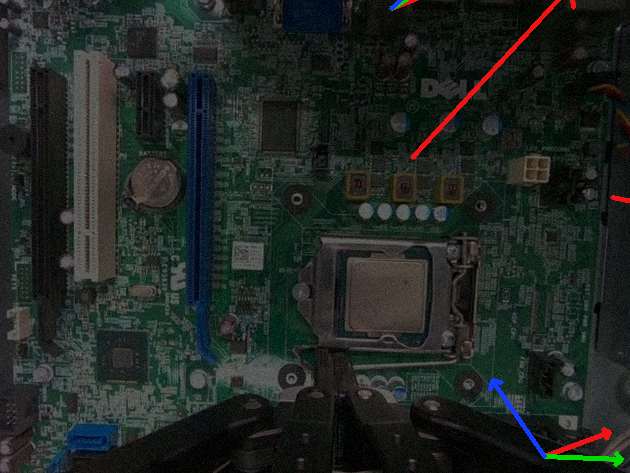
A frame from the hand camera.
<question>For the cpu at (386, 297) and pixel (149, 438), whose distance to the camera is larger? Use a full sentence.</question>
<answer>Of the cpu at (386, 297) and pixel (149, 438), the more remote from the camera is the cpu at (386, 297).</answer>
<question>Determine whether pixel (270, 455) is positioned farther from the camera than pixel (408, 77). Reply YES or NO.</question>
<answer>NO</answer>
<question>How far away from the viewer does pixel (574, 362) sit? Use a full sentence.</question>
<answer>The camera depth at pixel (574, 362) is 0.163 m.</answer>
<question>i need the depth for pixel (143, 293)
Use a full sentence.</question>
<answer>From where the picture was taken, pixel (143, 293) is about 0.161 m away.</answer>
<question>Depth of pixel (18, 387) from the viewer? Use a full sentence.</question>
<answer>Relative to the camera, pixel (18, 387) sits at a depth of 0.161 m.</answer>
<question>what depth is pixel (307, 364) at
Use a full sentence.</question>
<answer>The z-distance from the camera to pixel (307, 364) is 0.164 m.</answer>
